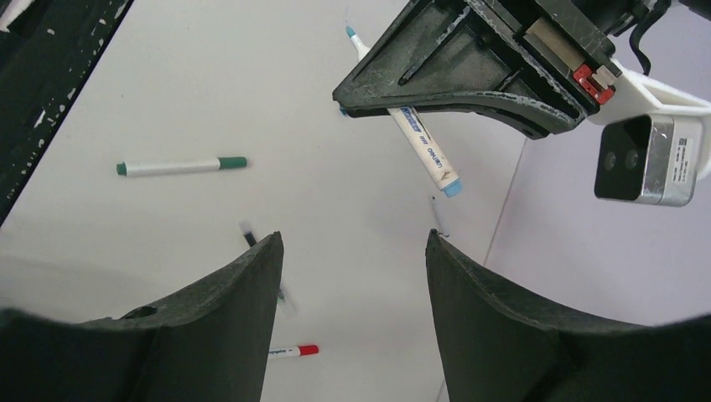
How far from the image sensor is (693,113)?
15.9 centimetres

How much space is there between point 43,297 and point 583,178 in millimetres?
824

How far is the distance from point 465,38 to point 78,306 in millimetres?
386

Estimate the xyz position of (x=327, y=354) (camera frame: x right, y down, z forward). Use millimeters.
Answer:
(-45, 219, 515)

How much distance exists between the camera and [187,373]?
0.07 meters

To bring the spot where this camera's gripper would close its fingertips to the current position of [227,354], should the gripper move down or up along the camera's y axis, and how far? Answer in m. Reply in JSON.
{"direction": "down", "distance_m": 0.019}

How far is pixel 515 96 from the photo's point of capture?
0.570 feet

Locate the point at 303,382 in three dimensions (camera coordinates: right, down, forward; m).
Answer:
(-0.075, 0.249, 0.495)

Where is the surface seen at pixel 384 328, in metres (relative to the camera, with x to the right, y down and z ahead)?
(0.041, 0.206, 0.582)

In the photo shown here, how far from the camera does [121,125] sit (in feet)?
1.09

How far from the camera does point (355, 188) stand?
513mm

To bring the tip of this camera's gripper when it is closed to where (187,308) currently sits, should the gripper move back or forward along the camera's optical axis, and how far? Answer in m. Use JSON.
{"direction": "back", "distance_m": 0.073}

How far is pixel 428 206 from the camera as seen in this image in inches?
24.25

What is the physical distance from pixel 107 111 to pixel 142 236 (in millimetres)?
120

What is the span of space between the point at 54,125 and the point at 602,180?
40.8cm

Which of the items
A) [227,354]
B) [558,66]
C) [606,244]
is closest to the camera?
[227,354]

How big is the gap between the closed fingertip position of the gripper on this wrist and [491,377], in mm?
81

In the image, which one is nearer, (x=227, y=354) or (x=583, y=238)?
(x=227, y=354)

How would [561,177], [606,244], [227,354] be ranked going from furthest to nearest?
[561,177]
[606,244]
[227,354]

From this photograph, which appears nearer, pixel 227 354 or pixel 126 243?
pixel 227 354

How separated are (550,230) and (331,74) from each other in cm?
52.4

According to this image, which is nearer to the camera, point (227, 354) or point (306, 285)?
point (227, 354)

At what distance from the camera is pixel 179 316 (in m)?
0.07

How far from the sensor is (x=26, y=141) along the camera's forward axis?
291mm

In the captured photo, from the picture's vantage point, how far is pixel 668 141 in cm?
16.3

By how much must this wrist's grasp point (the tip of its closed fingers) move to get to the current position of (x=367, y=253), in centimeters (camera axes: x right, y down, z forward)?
(1.5, 6.1, 39.1)

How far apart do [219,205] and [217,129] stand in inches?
3.25
